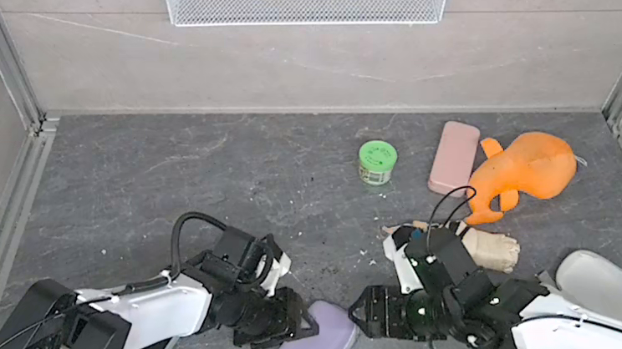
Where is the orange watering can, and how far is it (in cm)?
(542, 164), 105.6 cm
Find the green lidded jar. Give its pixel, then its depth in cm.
(378, 158), 110.2 cm
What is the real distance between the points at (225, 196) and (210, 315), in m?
0.427
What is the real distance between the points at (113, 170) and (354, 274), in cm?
49.2
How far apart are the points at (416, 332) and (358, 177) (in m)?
0.411
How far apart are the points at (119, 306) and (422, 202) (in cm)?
67.9
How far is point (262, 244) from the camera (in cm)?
79.1
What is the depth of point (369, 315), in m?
0.780
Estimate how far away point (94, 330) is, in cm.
48.8
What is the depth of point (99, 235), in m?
1.053
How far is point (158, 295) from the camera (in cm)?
60.8
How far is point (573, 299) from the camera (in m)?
0.985
